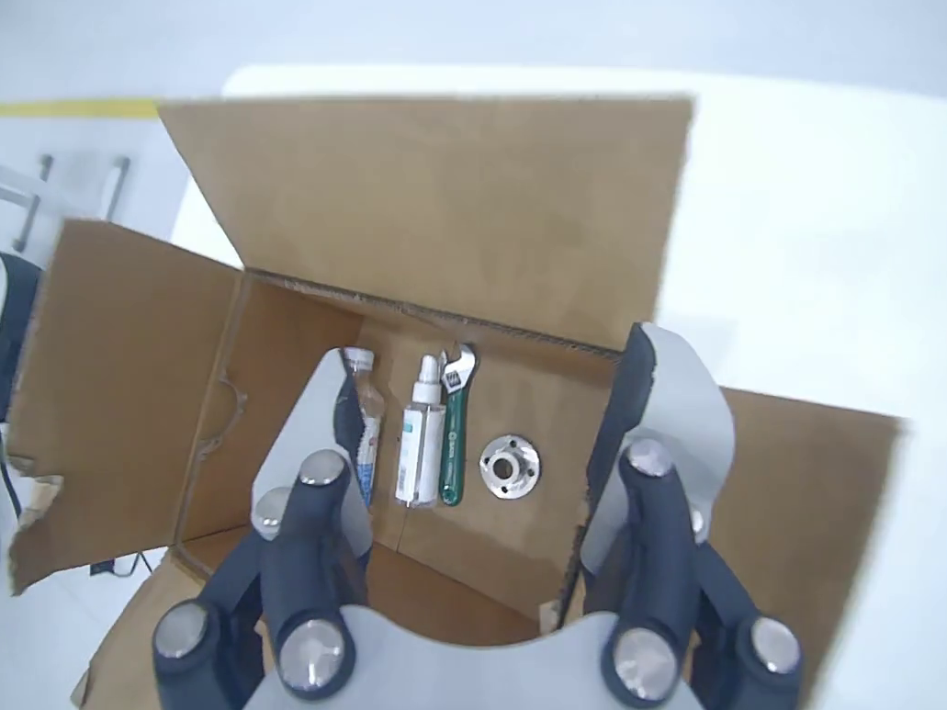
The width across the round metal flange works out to 6 centimetres.
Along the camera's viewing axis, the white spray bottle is 41 centimetres out.
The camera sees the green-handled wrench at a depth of 43 centimetres.
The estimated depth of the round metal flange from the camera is 41 centimetres.
